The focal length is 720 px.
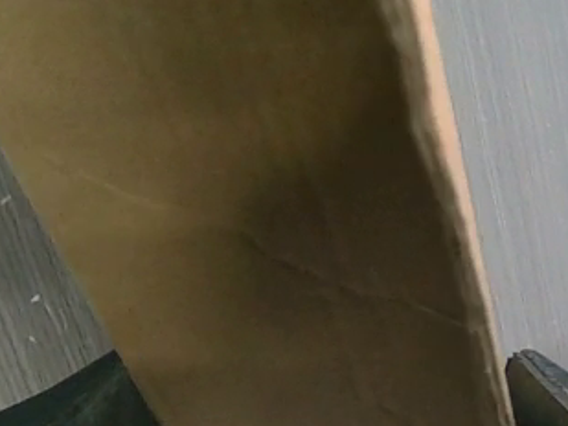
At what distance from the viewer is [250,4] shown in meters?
0.082

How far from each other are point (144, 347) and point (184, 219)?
0.025 m

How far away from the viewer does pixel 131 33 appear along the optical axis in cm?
8.6

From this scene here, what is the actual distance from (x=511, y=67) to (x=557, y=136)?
83 mm

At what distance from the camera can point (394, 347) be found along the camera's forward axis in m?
0.102

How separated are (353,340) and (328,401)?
0.013 metres

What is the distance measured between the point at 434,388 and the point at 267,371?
25mm

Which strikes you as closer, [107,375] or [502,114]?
[107,375]

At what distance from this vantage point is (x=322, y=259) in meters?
0.097

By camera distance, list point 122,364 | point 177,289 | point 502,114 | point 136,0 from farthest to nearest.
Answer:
point 502,114, point 122,364, point 177,289, point 136,0

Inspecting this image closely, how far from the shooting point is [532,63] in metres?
0.528

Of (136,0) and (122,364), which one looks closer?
(136,0)

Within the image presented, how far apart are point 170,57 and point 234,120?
0.40 inches

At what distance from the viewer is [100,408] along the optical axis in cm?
11.1

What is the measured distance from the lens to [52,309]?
25.7 cm

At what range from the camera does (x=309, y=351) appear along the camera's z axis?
0.345ft

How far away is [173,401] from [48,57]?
5.6cm

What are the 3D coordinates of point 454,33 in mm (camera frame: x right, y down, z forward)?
(108, -112, 454)

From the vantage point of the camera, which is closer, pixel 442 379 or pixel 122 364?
pixel 442 379

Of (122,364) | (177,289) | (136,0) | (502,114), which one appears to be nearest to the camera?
(136,0)

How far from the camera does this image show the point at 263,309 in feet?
0.338

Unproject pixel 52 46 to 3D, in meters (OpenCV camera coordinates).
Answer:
(-0.027, -0.019, 0.089)

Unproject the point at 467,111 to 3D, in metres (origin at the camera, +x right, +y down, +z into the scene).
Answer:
(0.118, -0.065, 0.458)
